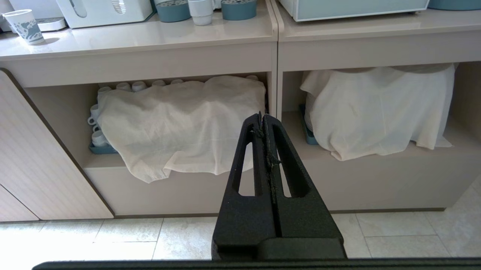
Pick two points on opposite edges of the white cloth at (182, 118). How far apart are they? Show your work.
Actual size ≈ 38.7 cm
Endpoints: (178, 83), (190, 172)
Apparent size = √((190 − 178)² + (172 − 83)²) = 90 px
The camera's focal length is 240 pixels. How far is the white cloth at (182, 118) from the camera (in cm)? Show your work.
Depth = focal length × actual size / apparent size = 240 × 38.7 / 90 = 103.2 cm
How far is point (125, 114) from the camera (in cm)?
99.6
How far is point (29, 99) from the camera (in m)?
0.80
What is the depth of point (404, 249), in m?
1.06
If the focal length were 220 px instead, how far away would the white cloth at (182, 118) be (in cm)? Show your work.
Depth = focal length × actual size / apparent size = 220 × 38.7 / 90 = 94.6 cm
